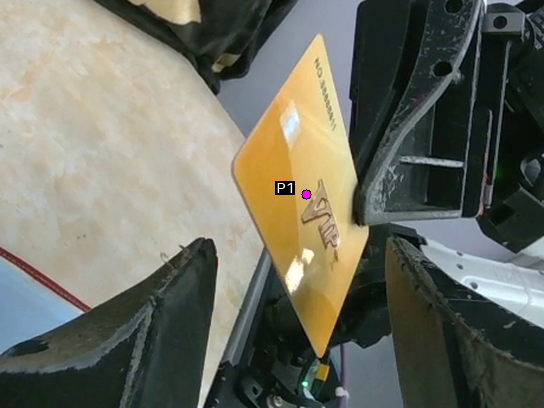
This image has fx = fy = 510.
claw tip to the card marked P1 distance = 1.8 centimetres
